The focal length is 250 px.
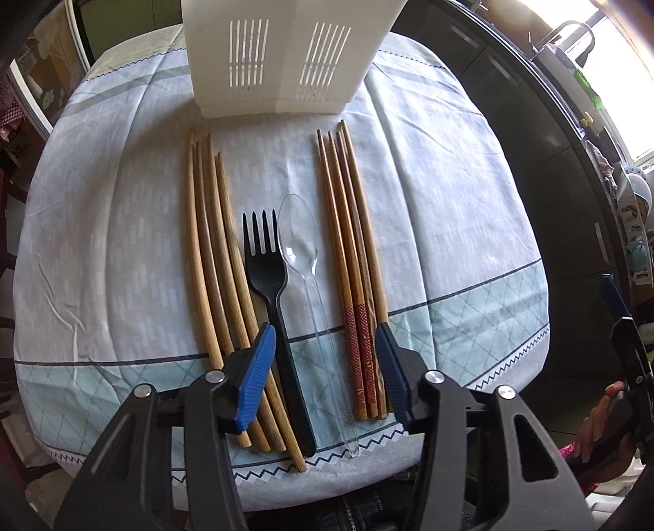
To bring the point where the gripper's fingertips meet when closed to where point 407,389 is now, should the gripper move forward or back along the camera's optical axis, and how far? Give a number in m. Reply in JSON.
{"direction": "back", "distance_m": 0.060}

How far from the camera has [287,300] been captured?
0.159 metres

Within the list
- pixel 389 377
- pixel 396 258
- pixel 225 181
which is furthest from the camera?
pixel 396 258

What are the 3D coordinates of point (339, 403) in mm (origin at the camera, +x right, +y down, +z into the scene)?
(10, 92, 152)

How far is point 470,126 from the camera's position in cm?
26.2

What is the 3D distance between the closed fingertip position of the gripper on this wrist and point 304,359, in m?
0.036

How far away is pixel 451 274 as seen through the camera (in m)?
0.195

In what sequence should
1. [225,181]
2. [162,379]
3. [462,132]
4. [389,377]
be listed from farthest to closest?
[462,132], [225,181], [162,379], [389,377]

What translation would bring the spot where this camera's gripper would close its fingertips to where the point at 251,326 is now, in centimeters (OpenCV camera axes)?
(-4.4, 0.1, 1.6)

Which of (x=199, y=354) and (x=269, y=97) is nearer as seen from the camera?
(x=199, y=354)

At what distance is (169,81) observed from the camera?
0.171 m

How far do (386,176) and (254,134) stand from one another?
0.380 feet

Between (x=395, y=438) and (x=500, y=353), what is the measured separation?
13.6 cm

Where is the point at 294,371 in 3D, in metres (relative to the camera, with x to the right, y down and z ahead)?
(-0.019, 0.066, 0.149)

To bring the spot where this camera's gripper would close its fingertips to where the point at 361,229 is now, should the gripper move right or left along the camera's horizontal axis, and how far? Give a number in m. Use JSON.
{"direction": "right", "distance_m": 0.027}

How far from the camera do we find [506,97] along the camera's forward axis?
0.495 meters

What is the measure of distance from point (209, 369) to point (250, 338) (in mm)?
35

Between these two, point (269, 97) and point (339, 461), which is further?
point (269, 97)

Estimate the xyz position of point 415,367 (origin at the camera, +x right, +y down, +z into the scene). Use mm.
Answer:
(32, 36, 81)

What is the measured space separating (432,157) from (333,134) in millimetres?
104

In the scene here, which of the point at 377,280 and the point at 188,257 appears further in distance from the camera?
the point at 377,280

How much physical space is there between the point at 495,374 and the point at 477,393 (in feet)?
0.578

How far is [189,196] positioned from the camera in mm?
154

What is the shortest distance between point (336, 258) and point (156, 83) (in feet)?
0.881

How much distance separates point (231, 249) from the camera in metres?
0.154

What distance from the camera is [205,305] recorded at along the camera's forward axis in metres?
0.142

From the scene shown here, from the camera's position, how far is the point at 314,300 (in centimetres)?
16.3
